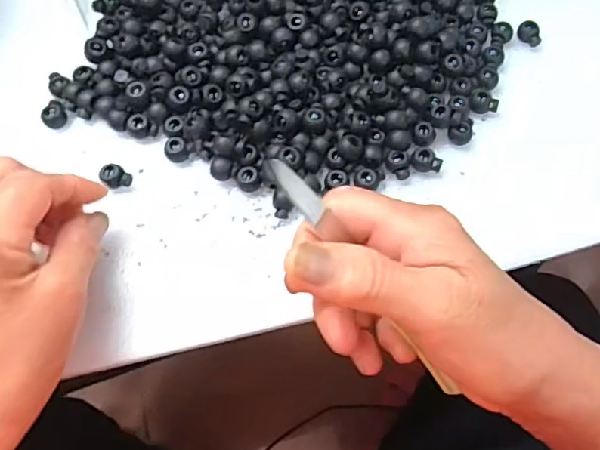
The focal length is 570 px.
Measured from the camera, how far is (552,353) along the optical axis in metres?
0.22

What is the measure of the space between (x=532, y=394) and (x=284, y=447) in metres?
0.82

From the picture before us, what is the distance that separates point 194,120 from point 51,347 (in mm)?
157

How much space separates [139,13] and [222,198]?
6.05 inches

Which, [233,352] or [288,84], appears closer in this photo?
[288,84]

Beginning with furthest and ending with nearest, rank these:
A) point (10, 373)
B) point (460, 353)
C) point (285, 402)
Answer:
point (285, 402) > point (10, 373) > point (460, 353)

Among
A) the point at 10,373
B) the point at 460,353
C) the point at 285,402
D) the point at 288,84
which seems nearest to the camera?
the point at 460,353

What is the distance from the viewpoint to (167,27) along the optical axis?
38.6 centimetres

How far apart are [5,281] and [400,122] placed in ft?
0.74

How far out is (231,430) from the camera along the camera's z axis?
101.4 centimetres

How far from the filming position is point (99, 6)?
15.79 inches

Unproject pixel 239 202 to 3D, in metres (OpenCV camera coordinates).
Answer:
(-0.037, -0.014, 0.351)

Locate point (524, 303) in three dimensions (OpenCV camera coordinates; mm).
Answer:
(89, 31, 220)

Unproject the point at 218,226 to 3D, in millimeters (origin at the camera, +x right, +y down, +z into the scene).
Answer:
(-49, 0, 346)

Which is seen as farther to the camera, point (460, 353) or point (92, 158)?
point (92, 158)

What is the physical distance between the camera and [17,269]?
0.25m

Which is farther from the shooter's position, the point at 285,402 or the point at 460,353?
the point at 285,402

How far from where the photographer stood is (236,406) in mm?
1022

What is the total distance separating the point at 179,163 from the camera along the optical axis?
364 millimetres

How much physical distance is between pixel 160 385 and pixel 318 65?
2.702 feet

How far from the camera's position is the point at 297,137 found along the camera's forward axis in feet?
1.16

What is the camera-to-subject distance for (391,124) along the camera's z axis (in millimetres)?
348

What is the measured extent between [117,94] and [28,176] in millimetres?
117
